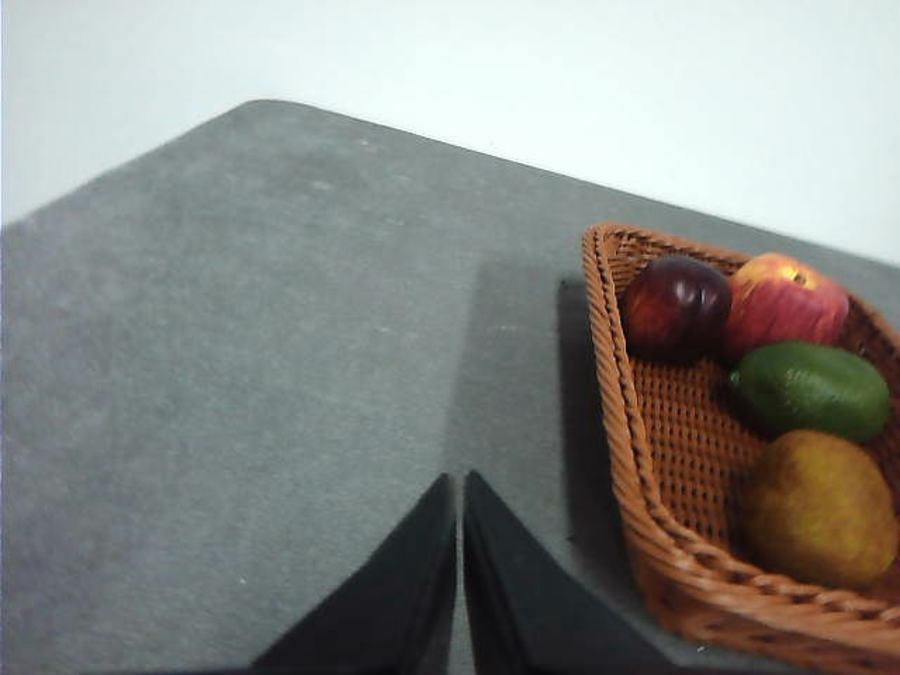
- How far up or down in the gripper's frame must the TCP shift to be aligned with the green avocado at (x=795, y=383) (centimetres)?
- down 7 cm
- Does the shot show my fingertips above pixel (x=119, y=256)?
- no
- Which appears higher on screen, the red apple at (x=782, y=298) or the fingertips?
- the red apple at (x=782, y=298)
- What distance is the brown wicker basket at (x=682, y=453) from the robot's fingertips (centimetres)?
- 23 cm
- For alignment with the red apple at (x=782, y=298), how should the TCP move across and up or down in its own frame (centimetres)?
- right 18 cm; down 4 cm
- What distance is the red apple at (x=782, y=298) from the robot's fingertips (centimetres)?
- 31 cm
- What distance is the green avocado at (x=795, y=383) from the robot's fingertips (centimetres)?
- 27 cm
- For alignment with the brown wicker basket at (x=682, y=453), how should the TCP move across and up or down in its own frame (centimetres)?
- right 11 cm; down 10 cm
